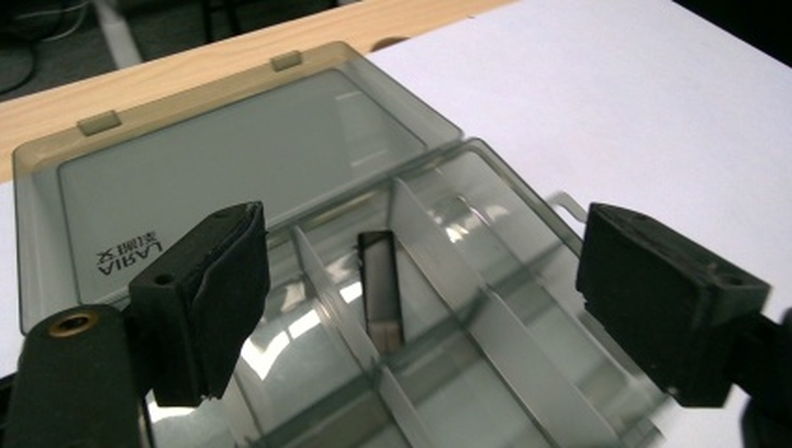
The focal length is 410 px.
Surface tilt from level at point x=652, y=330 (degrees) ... 88 deg
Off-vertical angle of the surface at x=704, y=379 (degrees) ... 38 deg
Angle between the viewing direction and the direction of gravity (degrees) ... 32 deg
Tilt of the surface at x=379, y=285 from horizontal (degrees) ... 3 deg
